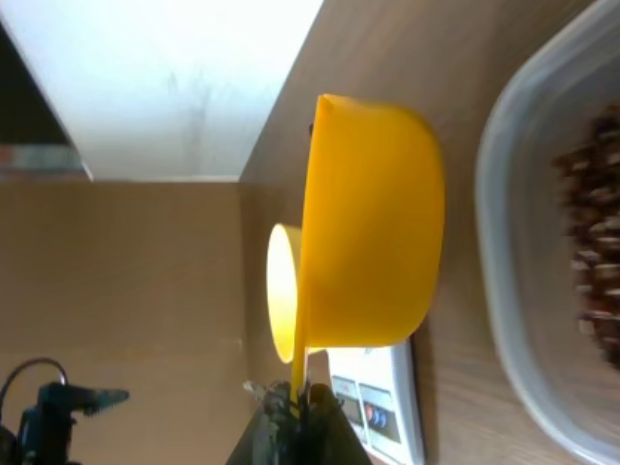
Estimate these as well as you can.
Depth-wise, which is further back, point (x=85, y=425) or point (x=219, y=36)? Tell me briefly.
The more distant is point (x=85, y=425).
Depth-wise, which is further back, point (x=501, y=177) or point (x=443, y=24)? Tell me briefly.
The more distant is point (x=443, y=24).
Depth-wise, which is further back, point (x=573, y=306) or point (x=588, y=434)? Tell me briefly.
The more distant is point (x=573, y=306).
